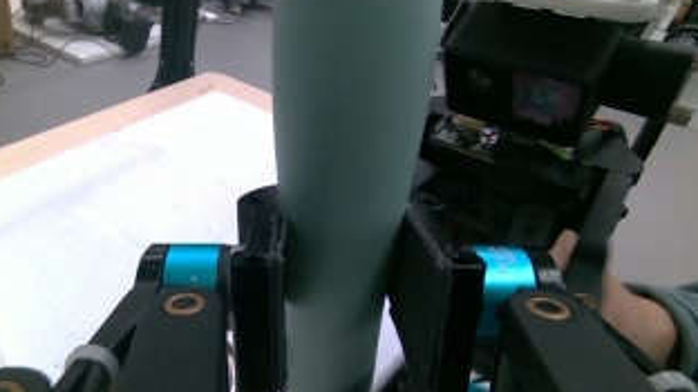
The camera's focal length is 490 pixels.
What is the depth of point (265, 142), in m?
0.624
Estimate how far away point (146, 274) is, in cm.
8.4
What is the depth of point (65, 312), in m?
0.354
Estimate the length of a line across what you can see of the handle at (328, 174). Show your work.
Physical size ≈ 2.4 cm
Endpoints: (277, 172), (409, 178)
Apparent size = √((409 - 277)² + (178 - 172)²) = 132 px
